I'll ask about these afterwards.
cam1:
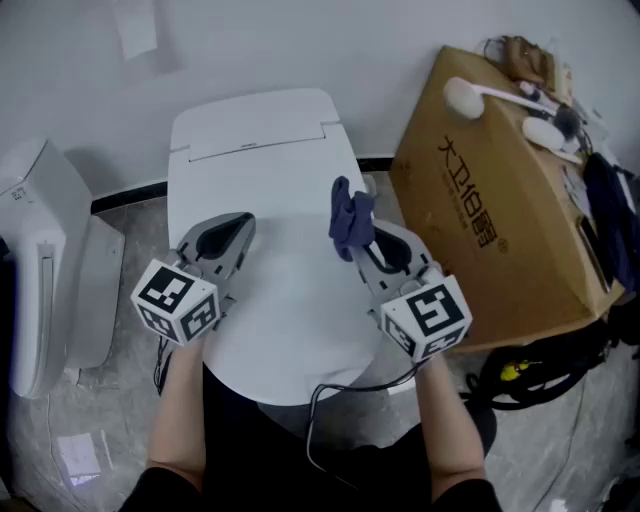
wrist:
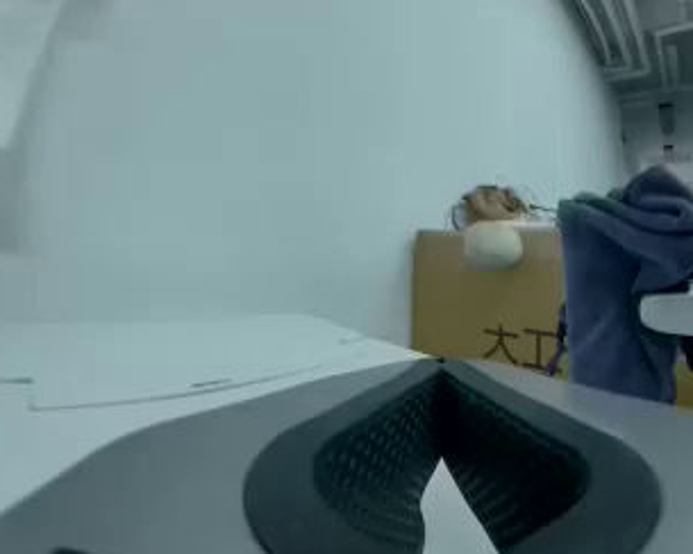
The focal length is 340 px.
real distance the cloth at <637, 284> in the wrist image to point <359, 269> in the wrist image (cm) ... 65.1
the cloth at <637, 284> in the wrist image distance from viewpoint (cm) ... 14.3
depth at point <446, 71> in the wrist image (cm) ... 88.6
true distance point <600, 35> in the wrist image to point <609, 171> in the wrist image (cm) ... 120.8
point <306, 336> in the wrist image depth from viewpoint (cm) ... 44.2
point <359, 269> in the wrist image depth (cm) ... 78.1
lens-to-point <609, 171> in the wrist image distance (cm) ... 225.1
